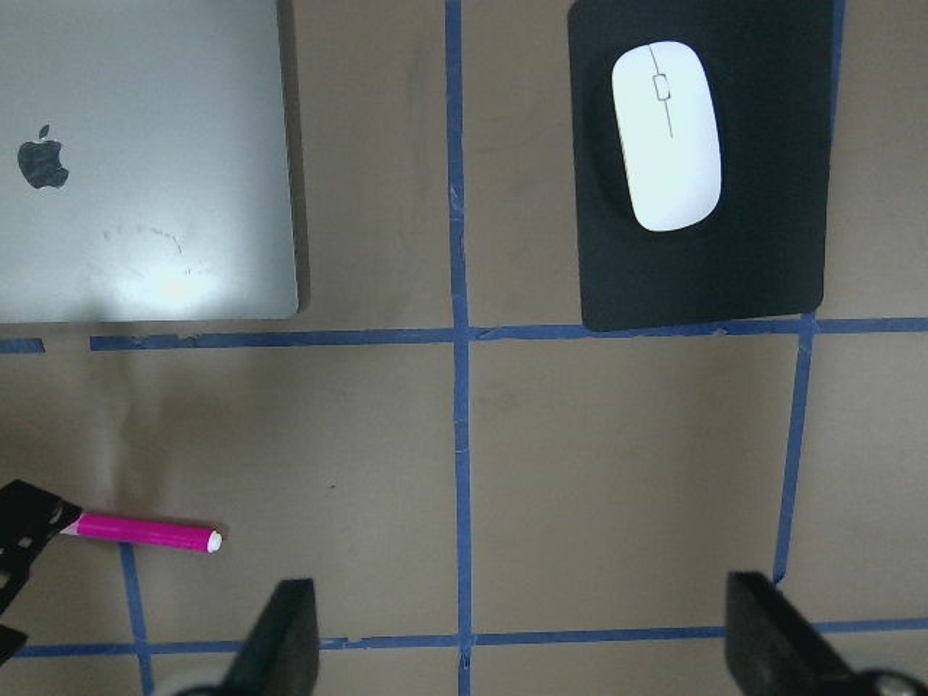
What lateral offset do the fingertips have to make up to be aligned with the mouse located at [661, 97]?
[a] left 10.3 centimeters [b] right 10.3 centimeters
[b]

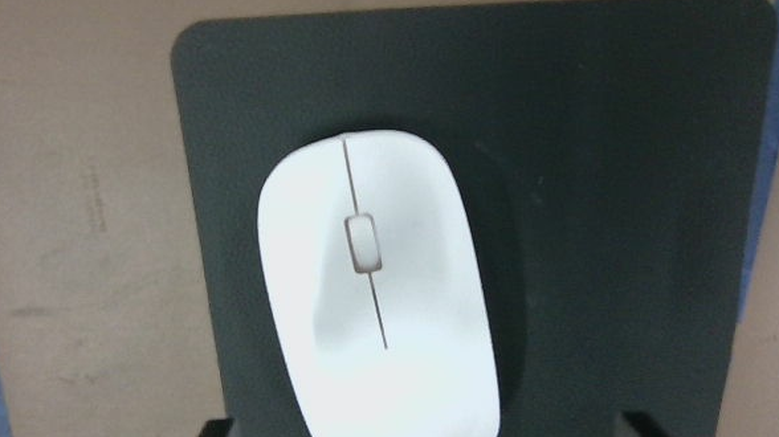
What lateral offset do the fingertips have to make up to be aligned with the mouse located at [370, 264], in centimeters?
Left 1.4 centimeters.

